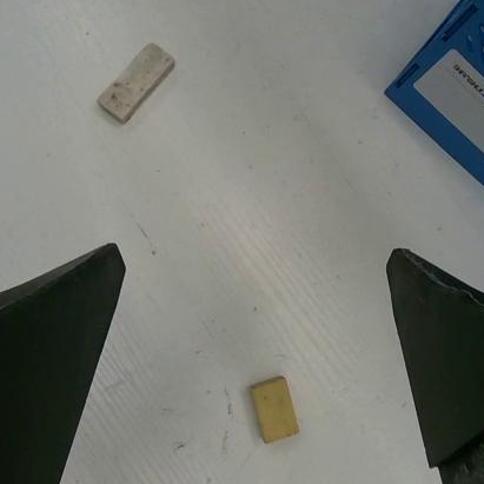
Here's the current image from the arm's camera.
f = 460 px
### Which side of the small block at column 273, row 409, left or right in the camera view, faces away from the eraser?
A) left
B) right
B

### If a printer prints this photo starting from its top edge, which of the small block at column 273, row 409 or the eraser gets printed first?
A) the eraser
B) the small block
A

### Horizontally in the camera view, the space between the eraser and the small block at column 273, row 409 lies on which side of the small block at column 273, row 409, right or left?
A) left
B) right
A

